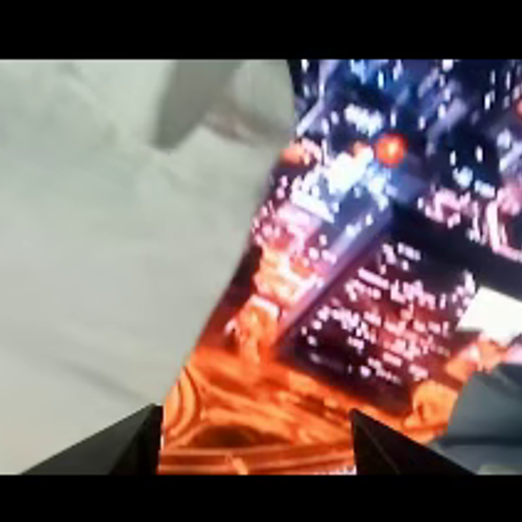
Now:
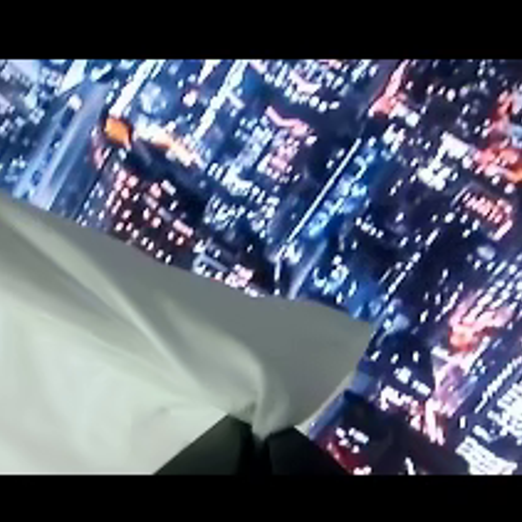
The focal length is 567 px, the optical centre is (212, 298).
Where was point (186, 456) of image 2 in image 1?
on the gripper
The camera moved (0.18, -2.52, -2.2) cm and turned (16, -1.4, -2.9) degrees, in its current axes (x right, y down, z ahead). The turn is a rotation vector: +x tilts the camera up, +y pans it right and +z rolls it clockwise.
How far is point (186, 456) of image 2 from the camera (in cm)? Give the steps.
Match in image 1: it moves with the camera, so can't triangulate
Depth ~ 12.1 cm
